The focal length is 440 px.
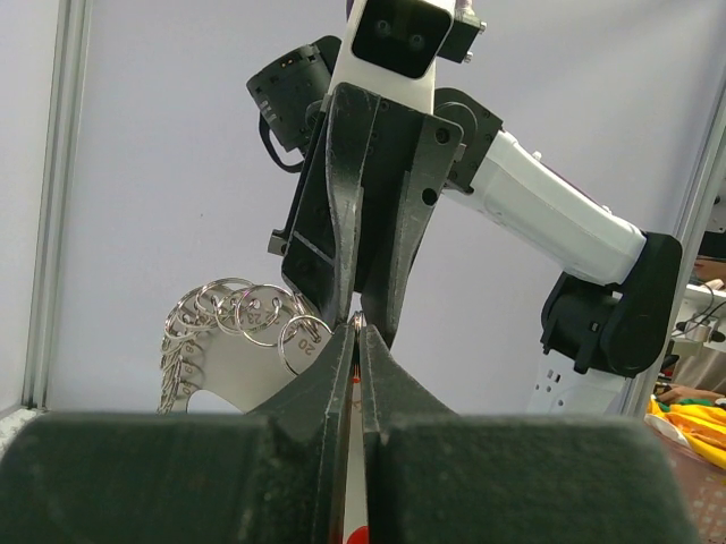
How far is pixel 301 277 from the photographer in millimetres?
226

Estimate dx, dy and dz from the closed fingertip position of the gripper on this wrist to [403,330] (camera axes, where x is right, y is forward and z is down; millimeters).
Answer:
(68, 610, 72)

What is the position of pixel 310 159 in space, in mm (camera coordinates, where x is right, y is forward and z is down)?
(-30, 236, -63)

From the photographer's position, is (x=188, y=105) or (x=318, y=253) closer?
(x=318, y=253)

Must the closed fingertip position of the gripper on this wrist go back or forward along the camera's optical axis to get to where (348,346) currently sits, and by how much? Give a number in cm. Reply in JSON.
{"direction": "back", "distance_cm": 2.7}

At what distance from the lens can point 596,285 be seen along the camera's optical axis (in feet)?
1.35

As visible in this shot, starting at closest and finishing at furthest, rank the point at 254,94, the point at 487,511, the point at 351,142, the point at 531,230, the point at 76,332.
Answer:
the point at 487,511
the point at 351,142
the point at 254,94
the point at 531,230
the point at 76,332

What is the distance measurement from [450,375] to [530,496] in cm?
76.5

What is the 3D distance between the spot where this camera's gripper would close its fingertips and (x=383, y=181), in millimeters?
97

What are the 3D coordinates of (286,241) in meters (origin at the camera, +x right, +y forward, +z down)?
(-0.043, 0.238, -0.019)

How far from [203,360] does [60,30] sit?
810 millimetres

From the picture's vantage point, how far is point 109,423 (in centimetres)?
3.4

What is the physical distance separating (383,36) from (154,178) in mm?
646

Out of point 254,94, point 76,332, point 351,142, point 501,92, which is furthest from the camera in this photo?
point 76,332

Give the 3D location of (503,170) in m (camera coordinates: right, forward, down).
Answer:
(0.104, 0.332, -0.081)

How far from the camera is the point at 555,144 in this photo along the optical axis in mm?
701

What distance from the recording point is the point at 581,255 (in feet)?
1.24

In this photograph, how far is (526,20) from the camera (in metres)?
0.68

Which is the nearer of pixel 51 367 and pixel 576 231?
pixel 576 231

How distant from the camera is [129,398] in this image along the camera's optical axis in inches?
31.76

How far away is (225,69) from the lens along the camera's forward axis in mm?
714

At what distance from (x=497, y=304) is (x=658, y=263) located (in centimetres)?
37.2

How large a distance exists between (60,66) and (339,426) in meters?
0.89

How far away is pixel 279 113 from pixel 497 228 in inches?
20.32

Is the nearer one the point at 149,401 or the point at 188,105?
the point at 188,105

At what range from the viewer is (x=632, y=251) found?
0.38m

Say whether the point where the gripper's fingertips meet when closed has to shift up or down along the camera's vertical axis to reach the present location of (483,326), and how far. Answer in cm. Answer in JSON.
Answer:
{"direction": "down", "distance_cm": 6.5}
